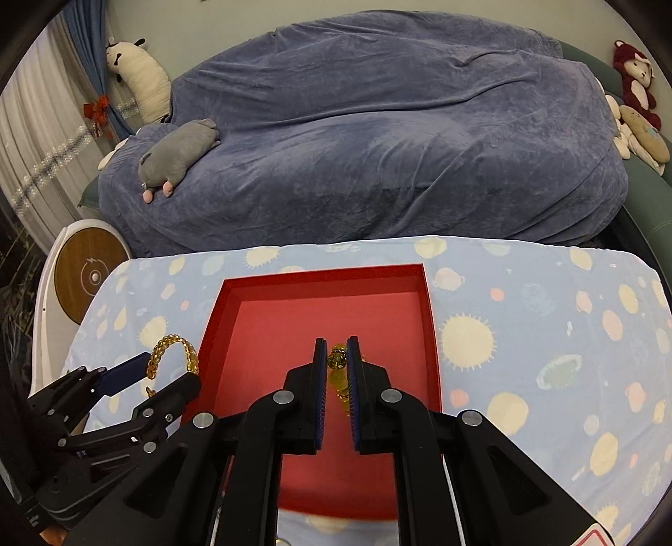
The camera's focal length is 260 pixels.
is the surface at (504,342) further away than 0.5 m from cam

No.

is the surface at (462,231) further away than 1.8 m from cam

No.

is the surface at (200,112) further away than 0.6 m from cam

Yes.

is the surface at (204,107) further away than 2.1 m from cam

No.

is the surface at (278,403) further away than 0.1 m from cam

No.

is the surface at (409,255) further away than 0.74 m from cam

No.

